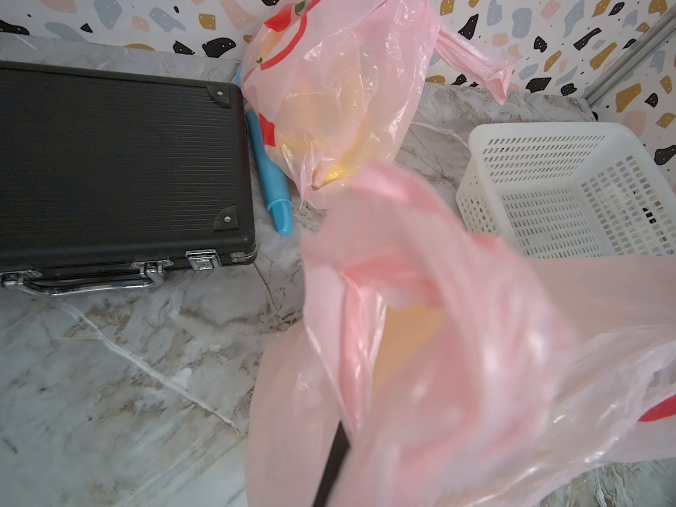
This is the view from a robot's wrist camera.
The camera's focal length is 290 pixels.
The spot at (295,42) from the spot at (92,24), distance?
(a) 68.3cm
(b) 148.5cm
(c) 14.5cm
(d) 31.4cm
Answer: d
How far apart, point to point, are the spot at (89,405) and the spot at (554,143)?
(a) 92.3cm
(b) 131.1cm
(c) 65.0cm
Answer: c
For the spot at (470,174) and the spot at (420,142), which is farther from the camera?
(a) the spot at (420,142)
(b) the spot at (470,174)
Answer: a
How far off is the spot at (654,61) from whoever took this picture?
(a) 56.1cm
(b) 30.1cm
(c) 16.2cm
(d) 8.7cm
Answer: a
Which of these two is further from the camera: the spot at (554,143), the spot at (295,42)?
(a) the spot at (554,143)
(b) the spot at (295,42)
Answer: a
